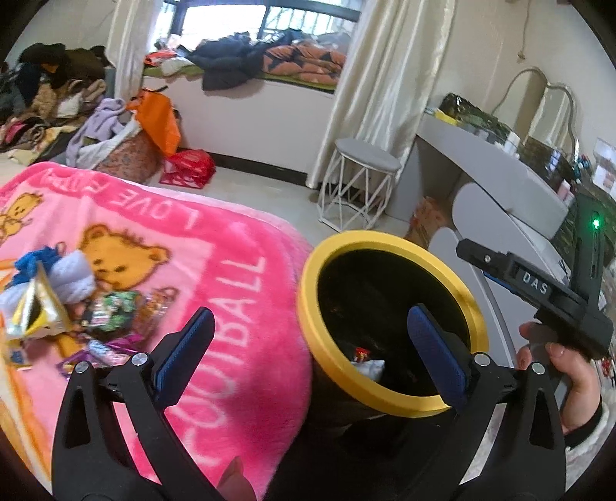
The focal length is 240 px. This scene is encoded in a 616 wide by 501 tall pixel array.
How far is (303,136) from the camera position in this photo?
1.347m

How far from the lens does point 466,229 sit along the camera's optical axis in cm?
65.0

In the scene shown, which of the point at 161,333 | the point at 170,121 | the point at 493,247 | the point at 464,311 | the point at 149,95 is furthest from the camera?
the point at 170,121

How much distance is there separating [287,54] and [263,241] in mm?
1310

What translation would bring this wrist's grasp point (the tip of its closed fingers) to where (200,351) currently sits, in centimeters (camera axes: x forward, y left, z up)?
(-4.1, 4.7, -1.2)

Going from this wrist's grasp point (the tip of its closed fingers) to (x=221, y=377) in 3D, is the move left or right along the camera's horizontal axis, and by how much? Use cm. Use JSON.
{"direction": "left", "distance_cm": 7.4}

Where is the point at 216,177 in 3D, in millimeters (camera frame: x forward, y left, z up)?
(1418, 594, 443)

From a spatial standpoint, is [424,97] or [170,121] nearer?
[424,97]

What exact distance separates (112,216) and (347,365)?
35.7cm

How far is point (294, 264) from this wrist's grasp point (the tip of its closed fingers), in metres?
0.176

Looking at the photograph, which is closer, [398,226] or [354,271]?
[354,271]

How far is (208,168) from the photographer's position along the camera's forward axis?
1342 millimetres

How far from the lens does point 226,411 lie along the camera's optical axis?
151 mm

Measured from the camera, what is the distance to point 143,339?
16.5 cm

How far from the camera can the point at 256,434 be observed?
0.143 meters

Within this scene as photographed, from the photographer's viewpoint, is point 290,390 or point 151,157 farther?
point 151,157

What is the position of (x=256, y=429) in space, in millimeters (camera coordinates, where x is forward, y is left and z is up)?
(147, 42, -150)

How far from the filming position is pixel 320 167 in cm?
121.4

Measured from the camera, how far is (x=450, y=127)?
81.5cm

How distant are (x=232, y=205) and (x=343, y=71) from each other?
3.255ft

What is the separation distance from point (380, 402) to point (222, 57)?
1.645 meters

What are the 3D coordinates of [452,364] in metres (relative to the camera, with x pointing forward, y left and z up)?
(0.066, -0.052, -0.043)

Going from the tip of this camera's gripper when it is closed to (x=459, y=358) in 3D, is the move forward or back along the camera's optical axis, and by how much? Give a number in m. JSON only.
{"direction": "back", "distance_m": 0.064}

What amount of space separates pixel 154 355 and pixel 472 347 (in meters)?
0.338

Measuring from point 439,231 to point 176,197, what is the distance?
857 millimetres

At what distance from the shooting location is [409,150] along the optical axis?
1.222 meters

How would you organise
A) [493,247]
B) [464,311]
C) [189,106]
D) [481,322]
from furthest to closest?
[189,106] → [493,247] → [464,311] → [481,322]
